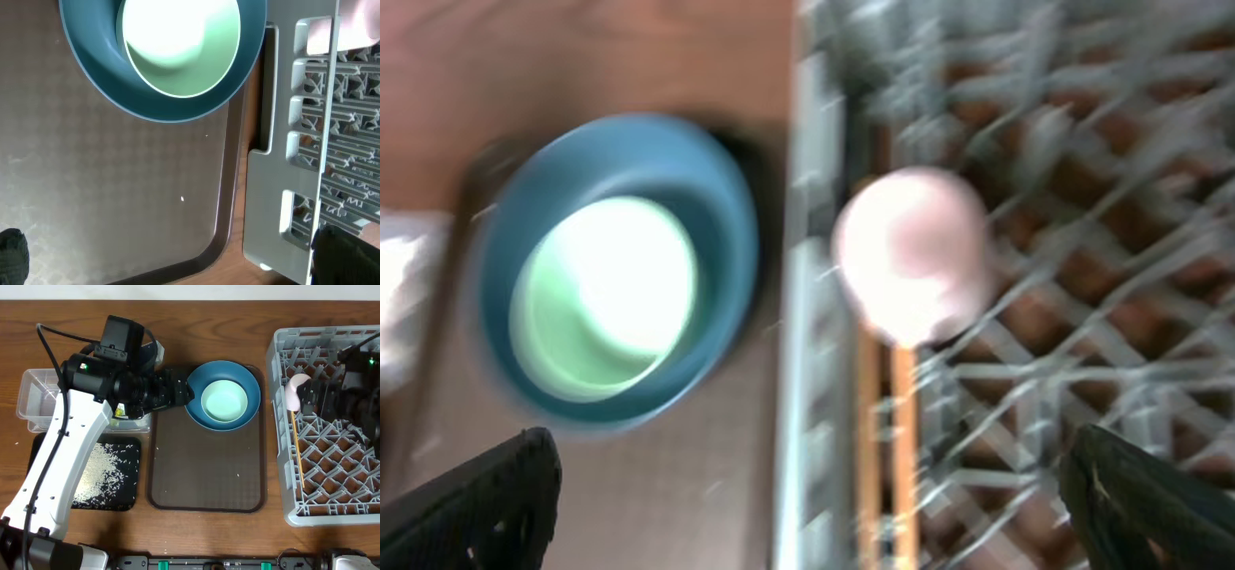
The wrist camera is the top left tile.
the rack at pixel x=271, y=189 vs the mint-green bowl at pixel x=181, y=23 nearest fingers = the mint-green bowl
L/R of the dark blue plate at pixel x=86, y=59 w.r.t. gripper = left
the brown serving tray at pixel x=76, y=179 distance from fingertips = 23.1 cm
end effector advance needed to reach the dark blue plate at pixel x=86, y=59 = 19.3 cm
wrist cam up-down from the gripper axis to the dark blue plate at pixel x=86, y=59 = 0.7 cm up
